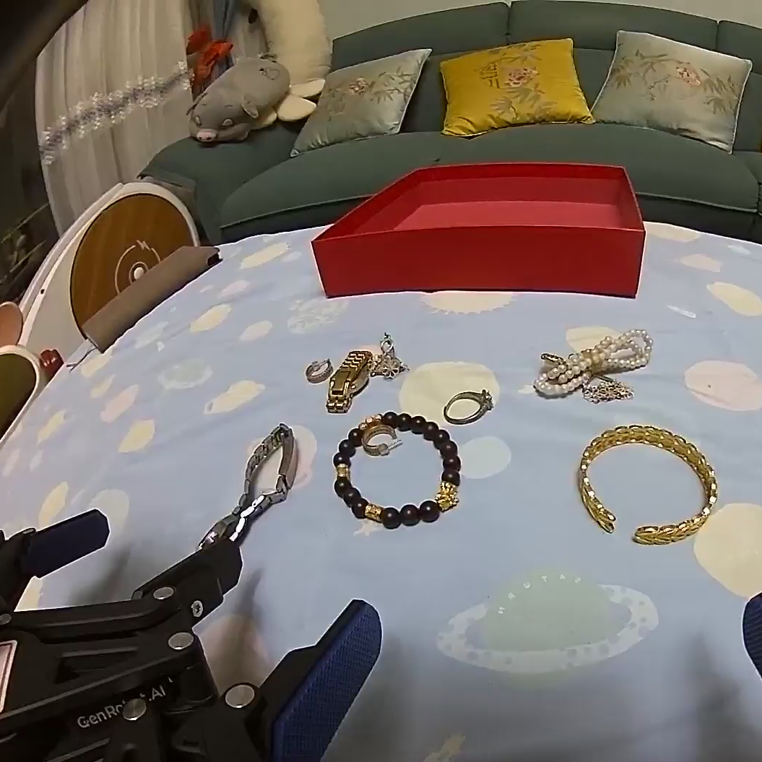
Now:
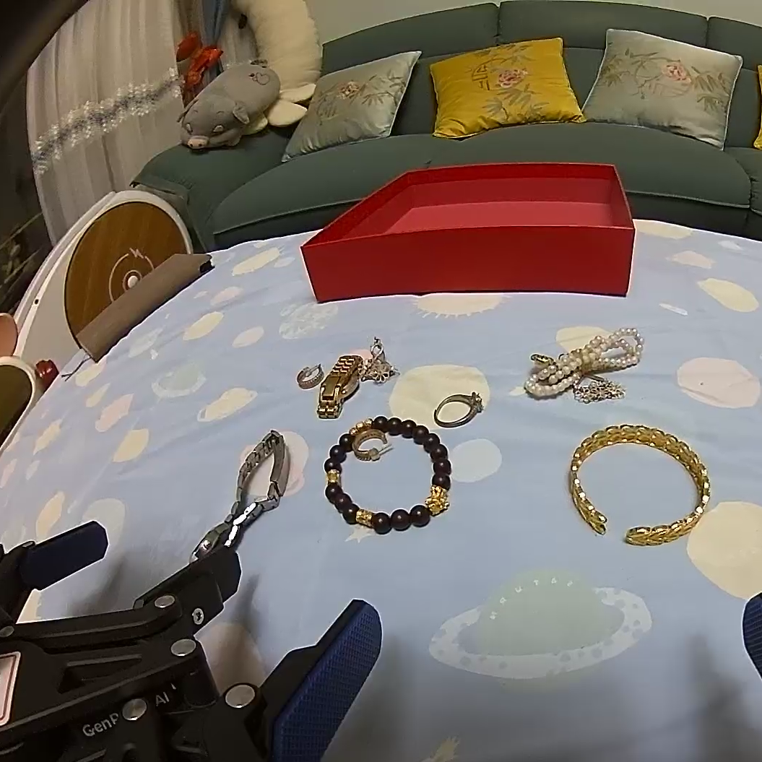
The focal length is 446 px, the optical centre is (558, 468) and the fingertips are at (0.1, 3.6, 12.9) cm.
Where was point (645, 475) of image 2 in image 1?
[652, 475]
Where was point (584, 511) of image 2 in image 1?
[593, 509]
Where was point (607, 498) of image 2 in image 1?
[616, 496]
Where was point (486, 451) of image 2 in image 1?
[496, 448]
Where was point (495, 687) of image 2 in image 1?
[500, 683]
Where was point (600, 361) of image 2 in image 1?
[610, 362]
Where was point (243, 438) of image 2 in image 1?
[251, 431]
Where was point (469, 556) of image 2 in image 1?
[478, 553]
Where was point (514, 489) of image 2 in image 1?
[523, 486]
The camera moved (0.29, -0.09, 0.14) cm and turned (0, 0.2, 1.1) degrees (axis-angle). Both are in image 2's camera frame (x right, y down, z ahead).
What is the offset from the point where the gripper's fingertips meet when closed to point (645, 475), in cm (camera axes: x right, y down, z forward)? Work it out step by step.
Match in image 1: (652, 475)
Lens distortion: small
Corrected for the turn = (652, 475) rotated by (0, -0.2, -1.1) degrees = (650, 473)
Shift in x = 650 - 645 = 5 px, too small to triangulate
Estimated depth ≈ 18.5 cm
Right of the camera = (x - centre x) * depth / focal length = (645 - 558) * 18.5 / 446 = 3.6 cm
Down from the camera = (y - centre y) * depth / focal length = (475 - 468) * 18.5 / 446 = 0.3 cm
From the fingertips = (right, down, depth) - fingertips = (3.6, 0.3, 18.5) - (0.1, 3.6, 12.9) = (3.5, -3.3, 5.6) cm
Between the fingers? no
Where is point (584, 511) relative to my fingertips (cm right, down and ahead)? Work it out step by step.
Match in image 1: (593, 509)
Lens distortion: small
Corrected for the turn = (593, 509) rotated by (0, -0.2, -1.1) degrees = (592, 508)
Shift in x = 592 - 584 = 8 px, too small to triangulate
Estimated depth ≈ 17.1 cm
Right of the camera = (x - centre x) * depth / focal length = (584 - 558) * 17.1 / 446 = 1.0 cm
Down from the camera = (y - centre y) * depth / focal length = (511 - 468) * 17.1 / 446 = 1.6 cm
From the fingertips = (right, down, depth) - fingertips = (1.0, 1.6, 17.1) - (0.1, 3.6, 12.9) = (0.9, -2.0, 4.2) cm
Between the fingers? no
